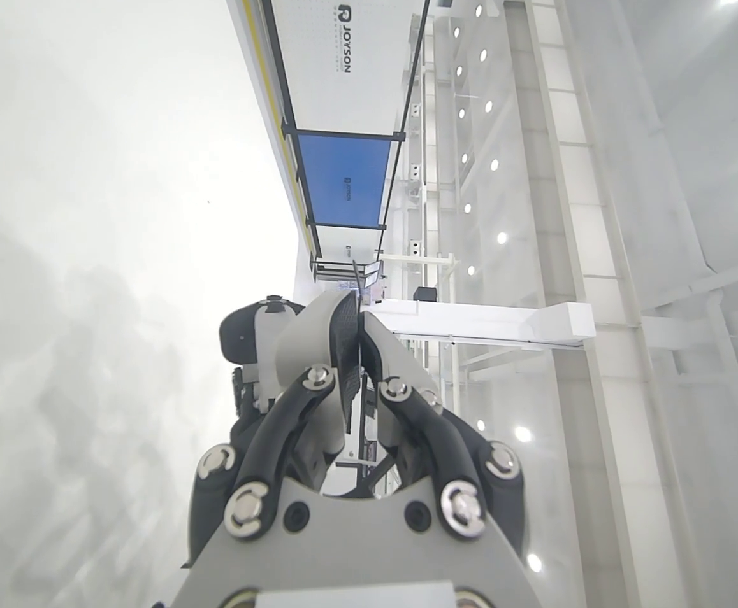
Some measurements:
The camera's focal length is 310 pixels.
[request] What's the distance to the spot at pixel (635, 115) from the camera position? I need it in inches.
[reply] 105.1 inches from the camera.
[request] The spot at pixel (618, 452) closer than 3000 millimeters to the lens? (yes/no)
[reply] yes
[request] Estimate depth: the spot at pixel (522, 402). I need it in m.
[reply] The depth is 3.283 meters.
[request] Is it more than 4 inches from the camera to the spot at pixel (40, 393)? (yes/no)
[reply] yes
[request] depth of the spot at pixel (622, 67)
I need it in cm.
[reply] Its depth is about 278.8 centimeters.
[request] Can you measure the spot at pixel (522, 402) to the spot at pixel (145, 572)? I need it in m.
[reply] That's roughly 3.693 meters.
